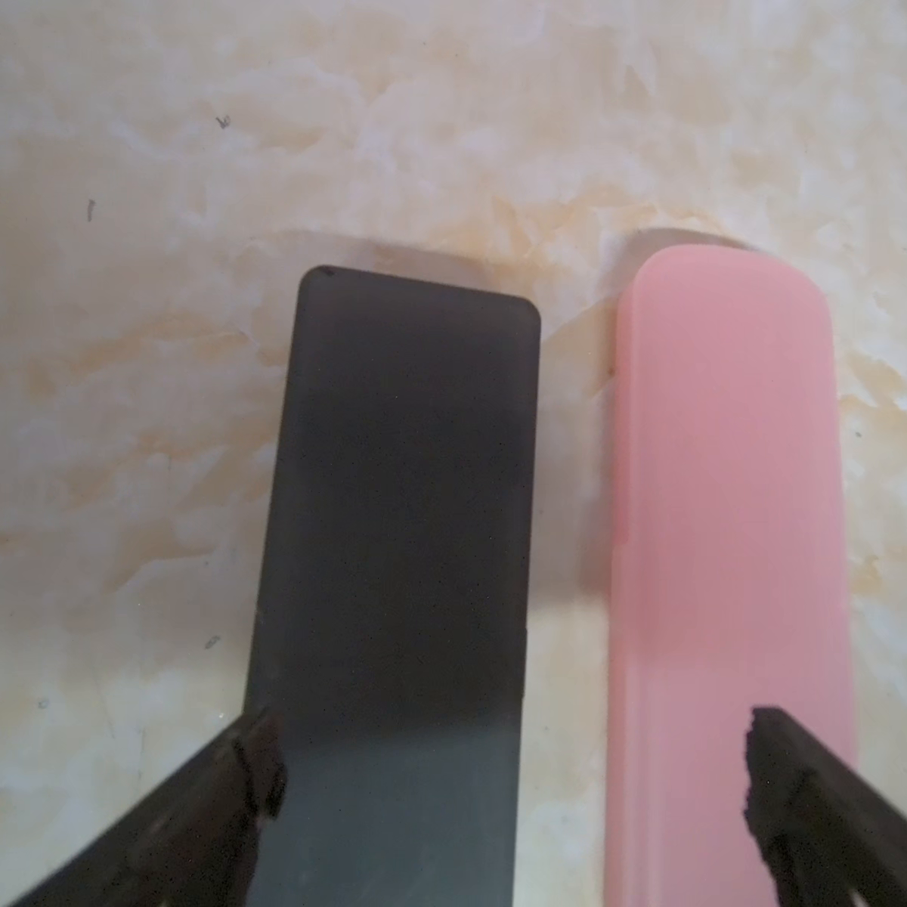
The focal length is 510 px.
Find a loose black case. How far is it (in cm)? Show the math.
Location: (405, 512)
Opposite edges: (259, 584), (526, 600)
Span in the image = sqrt((526 - 259)^2 + (600 - 584)^2) = 267 px
Physical span ≈ 6.7 cm
Depth = focal length * physical span / span in the image = 510 * 6.7 / 267 = 12.8 cm
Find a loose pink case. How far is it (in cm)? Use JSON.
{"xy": [727, 512], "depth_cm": 16.0}
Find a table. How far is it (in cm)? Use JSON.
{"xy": [12, 315], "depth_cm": 14.4}
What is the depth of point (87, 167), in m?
0.154
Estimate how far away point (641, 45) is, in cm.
20.1
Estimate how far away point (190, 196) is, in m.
0.159
